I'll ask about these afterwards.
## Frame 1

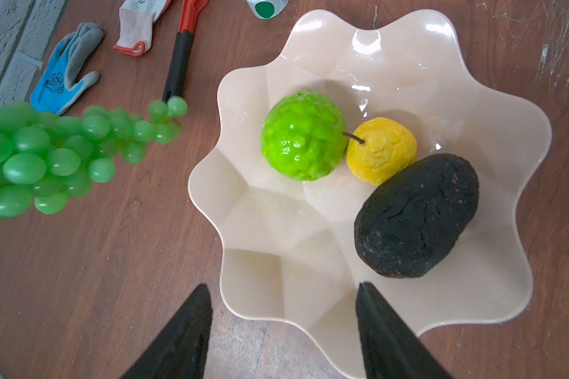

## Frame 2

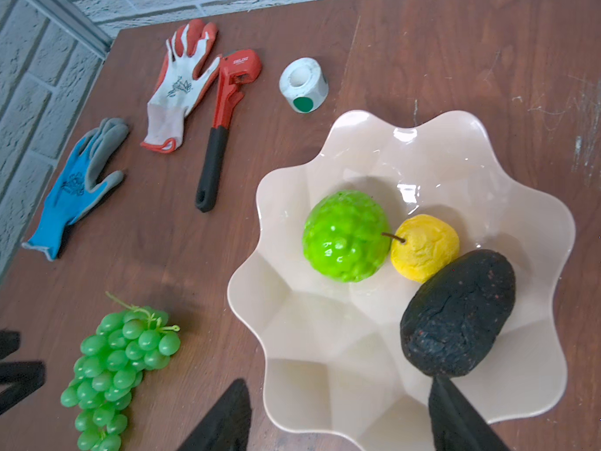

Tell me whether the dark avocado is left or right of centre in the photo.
Right
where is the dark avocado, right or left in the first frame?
Right
